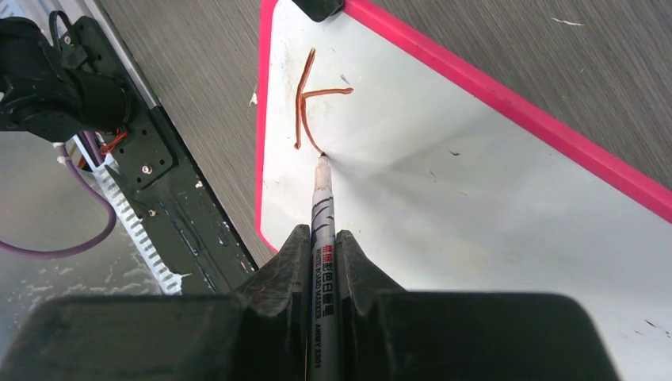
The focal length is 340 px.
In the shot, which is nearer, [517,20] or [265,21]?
[265,21]

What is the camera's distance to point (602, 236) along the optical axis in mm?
116

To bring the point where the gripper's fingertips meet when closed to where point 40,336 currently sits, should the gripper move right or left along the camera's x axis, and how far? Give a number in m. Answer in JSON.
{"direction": "left", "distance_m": 0.024}

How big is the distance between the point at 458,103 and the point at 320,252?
0.232 ft

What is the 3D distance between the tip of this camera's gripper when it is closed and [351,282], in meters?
0.063

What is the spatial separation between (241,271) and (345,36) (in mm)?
328

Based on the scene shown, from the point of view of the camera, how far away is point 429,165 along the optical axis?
0.464 feet

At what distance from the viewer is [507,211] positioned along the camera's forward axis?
0.435 feet

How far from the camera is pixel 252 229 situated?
38.5 cm

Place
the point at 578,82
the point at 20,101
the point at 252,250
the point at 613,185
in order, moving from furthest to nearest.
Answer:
the point at 252,250 > the point at 578,82 > the point at 20,101 > the point at 613,185

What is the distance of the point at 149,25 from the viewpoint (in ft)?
1.246

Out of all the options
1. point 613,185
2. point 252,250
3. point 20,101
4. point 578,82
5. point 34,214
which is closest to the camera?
point 613,185

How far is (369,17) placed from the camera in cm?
10.8

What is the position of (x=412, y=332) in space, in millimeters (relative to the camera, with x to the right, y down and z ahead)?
(8, 13, 32)

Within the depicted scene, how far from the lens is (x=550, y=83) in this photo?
0.967 ft

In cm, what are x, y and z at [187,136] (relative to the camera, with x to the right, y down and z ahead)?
(-16.4, -6.7, 38.9)

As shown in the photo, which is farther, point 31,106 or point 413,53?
point 31,106

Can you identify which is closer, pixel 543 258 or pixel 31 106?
pixel 543 258

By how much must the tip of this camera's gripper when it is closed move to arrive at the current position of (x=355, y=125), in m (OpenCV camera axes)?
(0.013, -0.049, 0.001)

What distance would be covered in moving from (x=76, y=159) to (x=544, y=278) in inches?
19.95

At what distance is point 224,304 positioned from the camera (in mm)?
39

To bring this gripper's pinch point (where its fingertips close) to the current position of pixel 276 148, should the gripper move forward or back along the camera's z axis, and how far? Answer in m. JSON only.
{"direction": "forward", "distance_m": 0.054}

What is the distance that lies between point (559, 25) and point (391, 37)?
26.1cm

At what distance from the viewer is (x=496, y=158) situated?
0.120 metres

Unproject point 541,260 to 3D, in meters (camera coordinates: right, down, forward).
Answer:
(0.086, 0.027, 0.140)

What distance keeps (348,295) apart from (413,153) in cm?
8.1
